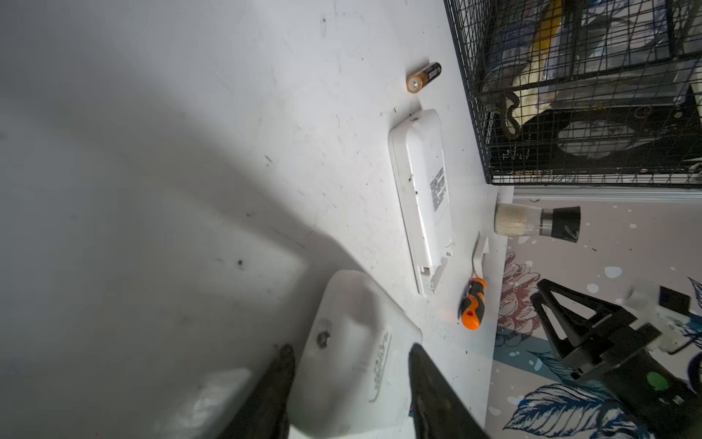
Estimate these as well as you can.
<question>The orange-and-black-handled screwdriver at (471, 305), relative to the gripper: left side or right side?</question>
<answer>right</answer>
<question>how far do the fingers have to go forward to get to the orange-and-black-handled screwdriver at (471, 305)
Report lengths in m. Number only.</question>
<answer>0.166</answer>
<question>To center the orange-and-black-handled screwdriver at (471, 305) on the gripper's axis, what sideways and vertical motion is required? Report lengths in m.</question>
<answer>0.157 right and 0.148 down</answer>
